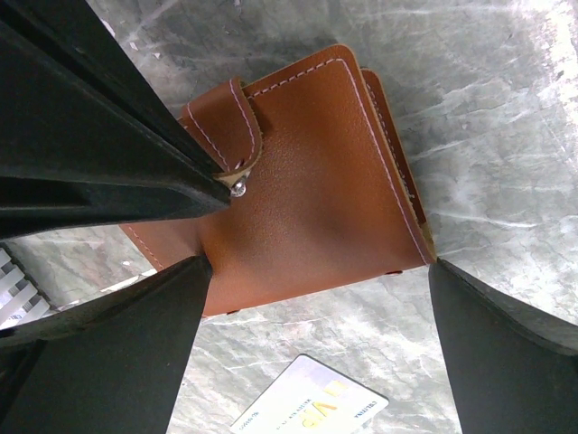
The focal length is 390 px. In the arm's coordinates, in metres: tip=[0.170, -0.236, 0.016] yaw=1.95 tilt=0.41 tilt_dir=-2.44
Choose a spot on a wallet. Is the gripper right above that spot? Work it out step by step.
Wallet: at (319, 228)
Going straight down, the gripper lands at: (317, 265)
Offset right in the picture: about 0.002 m
Offset up in the picture: about 0.021 m
Picture right, in the arm's axes = (cos(yaw), sin(yaw)) = (cos(1.95), sin(1.95)) = (-0.370, 0.929)
Picture up, in the arm's axes = (-sin(yaw), cos(yaw)) = (-0.929, -0.370)
Move = offset right * picture right + offset up * picture up = 0.002 * (-0.370, 0.929) + 0.021 * (-0.929, -0.370) = (-0.020, -0.006) m
New position = tip + move = (0.170, -0.236) + (-0.020, -0.006) = (0.150, -0.242) m
Length of the move = sqrt((-0.020)^2 + (-0.006)^2) = 0.021 m
Lined up (within 0.02 m)? 0.021 >= 0.02, so no
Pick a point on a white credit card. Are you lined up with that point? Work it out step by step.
White credit card: at (313, 401)
Going straight down, the gripper lands at: (317, 265)
Offset right in the picture: about -0.006 m
Offset up in the picture: about -0.097 m
Picture right, in the arm's axes = (cos(yaw), sin(yaw)) = (cos(1.95), sin(1.95)) = (-0.370, 0.929)
Picture up, in the arm's axes = (-sin(yaw), cos(yaw)) = (-0.929, -0.370)
Move = offset right * picture right + offset up * picture up = -0.006 * (-0.370, 0.929) + (-0.097) * (-0.929, -0.370) = (0.092, 0.030) m
New position = tip + move = (0.170, -0.236) + (0.092, 0.030) = (0.262, -0.206) m
Length of the move = sqrt(0.092^2 + 0.030^2) = 0.097 m
Lined up (within 0.02 m)? 0.097 >= 0.02, so no
